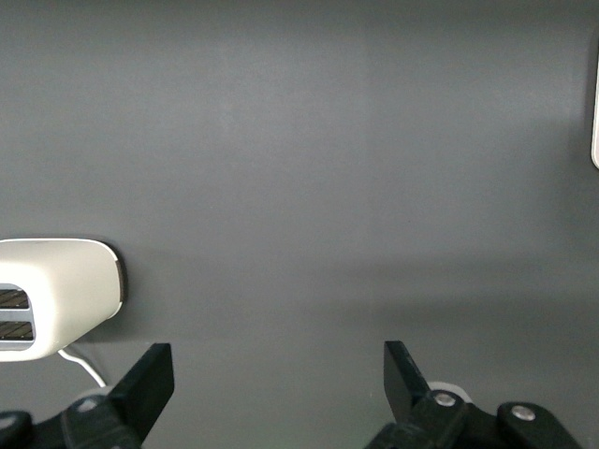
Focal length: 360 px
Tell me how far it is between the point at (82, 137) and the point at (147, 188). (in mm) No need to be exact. 127
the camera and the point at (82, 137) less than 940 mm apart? Yep.
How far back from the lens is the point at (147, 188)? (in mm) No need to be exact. 569
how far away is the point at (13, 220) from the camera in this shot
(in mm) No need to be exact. 590
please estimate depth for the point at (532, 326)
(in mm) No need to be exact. 572
